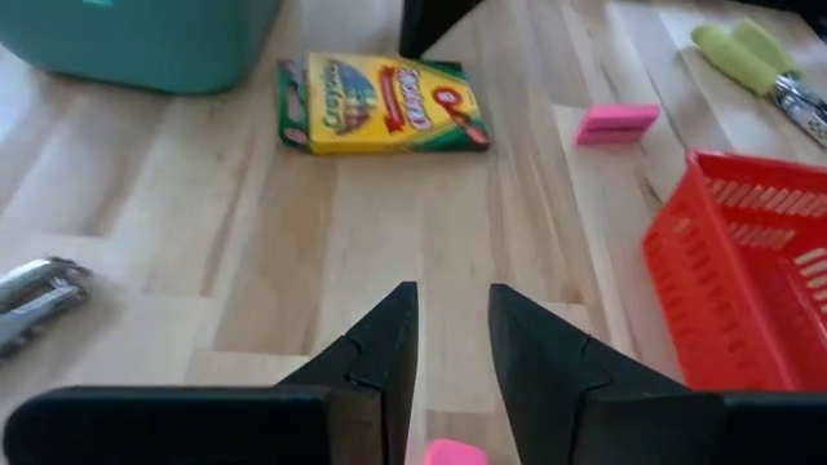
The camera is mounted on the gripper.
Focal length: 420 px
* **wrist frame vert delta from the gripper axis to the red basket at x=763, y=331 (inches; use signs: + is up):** -1
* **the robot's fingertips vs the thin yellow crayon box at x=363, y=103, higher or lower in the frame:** lower
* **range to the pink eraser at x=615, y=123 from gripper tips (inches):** 9
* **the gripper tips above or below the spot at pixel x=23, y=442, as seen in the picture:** above
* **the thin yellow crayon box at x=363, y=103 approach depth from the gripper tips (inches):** 7
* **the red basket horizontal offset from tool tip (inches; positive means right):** 5
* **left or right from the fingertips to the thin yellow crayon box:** left
